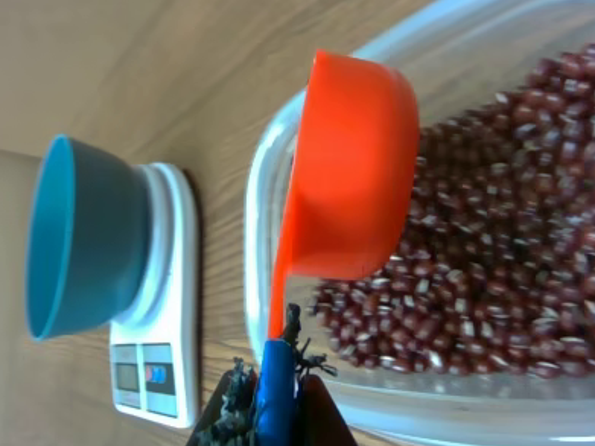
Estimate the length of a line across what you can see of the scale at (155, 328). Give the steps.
Actual span ~ 21.0 cm
Opposite edges: (154, 163), (154, 420)
Apparent span = 420 - 163 = 257 px
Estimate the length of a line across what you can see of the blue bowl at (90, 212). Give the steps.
Actual span ~ 13.7 cm
Opposite edges: (78, 330), (98, 150)
Apparent span = sqrt((98 - 78)**2 + (330 - 150)**2) = 181 px
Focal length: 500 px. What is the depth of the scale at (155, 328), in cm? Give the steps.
Depth = focal length * actual span / apparent span = 500 * 21.0 / 257 = 40.9 cm
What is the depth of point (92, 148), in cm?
38.2
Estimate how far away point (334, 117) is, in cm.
11.4
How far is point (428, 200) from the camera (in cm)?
18.3
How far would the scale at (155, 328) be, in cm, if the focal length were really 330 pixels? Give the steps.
Depth = focal length * actual span / apparent span = 330 * 21.0 / 257 = 27.0 cm
